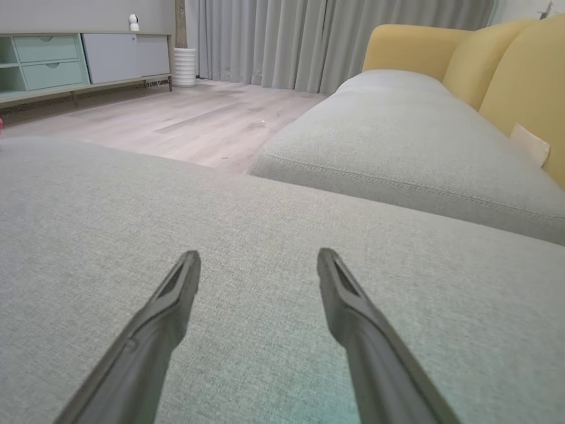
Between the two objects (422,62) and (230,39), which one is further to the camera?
(230,39)

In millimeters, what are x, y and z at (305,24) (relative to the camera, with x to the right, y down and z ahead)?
(239, -2054, 3351)

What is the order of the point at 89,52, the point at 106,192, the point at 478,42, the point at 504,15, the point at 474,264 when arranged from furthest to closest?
the point at 504,15
the point at 89,52
the point at 478,42
the point at 106,192
the point at 474,264

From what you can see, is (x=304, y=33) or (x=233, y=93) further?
(x=304, y=33)

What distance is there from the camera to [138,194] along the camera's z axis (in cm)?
26.4

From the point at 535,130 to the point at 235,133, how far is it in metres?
1.443

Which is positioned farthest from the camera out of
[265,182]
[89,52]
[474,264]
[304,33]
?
[304,33]

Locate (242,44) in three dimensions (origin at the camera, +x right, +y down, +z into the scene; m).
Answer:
(-0.491, -2.035, 3.638)

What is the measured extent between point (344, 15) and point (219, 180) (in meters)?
3.617

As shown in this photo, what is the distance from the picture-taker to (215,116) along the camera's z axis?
7.168 ft

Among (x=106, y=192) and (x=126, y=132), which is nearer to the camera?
(x=106, y=192)

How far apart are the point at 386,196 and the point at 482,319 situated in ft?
1.100

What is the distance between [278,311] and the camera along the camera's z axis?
6.21 inches

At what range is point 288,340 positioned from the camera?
143 millimetres

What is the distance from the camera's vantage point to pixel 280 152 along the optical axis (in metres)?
0.555

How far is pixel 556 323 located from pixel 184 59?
11.783 feet

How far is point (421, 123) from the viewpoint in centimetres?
72.1

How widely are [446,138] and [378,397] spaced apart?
680mm

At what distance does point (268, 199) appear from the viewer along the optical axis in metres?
0.284

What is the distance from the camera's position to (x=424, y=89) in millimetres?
1401

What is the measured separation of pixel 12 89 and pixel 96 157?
2.077m

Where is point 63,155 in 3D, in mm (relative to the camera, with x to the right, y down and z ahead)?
(-275, -72, 343)

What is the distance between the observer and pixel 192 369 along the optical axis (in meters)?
0.123
